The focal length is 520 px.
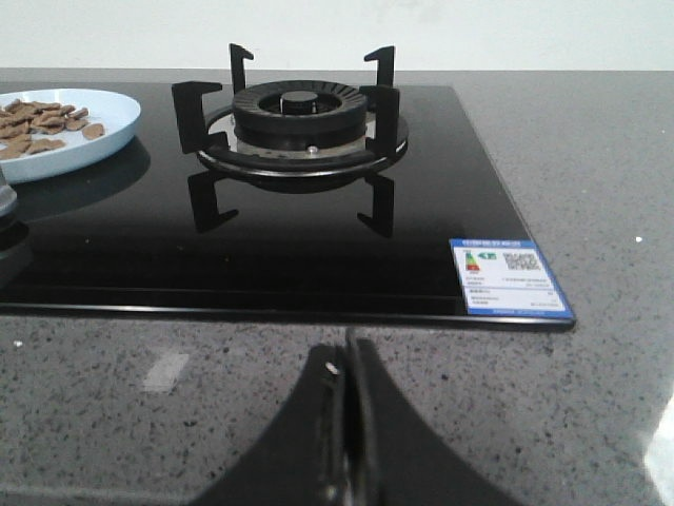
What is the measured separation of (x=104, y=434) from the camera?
186 mm

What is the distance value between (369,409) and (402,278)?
0.176 meters

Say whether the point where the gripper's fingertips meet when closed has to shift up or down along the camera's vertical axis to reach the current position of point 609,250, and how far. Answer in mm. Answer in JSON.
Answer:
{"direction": "up", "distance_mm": 27}

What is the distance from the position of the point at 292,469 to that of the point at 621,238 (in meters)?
0.291

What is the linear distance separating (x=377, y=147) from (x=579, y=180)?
5.73 inches

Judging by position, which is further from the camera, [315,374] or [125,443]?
[125,443]

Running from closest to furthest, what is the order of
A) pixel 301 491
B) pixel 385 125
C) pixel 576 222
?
1. pixel 301 491
2. pixel 576 222
3. pixel 385 125

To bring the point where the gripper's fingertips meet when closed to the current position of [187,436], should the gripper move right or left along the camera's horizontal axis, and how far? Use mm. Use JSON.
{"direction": "left", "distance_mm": 55}

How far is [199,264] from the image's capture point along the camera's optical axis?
0.889 ft

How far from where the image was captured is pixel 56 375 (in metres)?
0.211

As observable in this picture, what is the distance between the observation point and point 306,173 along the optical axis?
36.5 centimetres

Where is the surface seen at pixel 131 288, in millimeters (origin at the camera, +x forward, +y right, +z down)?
(253, -98, 23)

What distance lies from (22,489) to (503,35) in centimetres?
66.7

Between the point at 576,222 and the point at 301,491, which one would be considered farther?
the point at 576,222

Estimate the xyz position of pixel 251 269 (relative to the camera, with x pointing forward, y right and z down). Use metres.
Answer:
(0.267, -0.042, 0.015)

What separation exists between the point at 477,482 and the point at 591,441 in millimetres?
144

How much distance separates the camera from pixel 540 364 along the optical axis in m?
0.215

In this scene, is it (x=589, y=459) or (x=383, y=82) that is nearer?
(x=589, y=459)

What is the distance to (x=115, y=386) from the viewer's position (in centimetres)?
20.6

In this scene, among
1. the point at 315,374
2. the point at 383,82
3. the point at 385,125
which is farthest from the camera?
the point at 383,82

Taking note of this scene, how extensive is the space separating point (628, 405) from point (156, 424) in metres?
0.175

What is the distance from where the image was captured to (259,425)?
0.621ft

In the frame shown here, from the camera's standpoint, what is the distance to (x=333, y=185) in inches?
13.96

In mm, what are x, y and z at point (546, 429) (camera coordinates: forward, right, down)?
(187, 76, 67)

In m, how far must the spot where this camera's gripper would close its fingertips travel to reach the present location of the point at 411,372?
0.101

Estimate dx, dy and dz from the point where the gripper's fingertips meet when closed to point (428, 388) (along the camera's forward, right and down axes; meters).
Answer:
(0.087, 0.034, 0.026)

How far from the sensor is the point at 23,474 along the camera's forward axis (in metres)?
0.172
